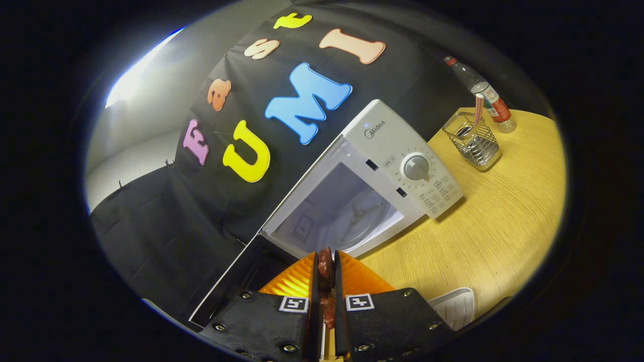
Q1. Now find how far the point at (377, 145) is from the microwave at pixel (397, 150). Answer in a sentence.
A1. The point at (377, 145) lies at a distance from the microwave at pixel (397, 150) of about 1.2 inches.

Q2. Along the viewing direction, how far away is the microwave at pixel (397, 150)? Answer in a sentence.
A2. Seen from the camera, the microwave at pixel (397, 150) lies at a depth of 8.3 inches.

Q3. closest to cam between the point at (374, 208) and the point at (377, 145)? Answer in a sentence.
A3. Of the point at (374, 208) and the point at (377, 145), the lower depth value goes to the point at (377, 145).

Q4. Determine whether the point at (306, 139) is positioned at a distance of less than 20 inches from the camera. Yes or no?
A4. No

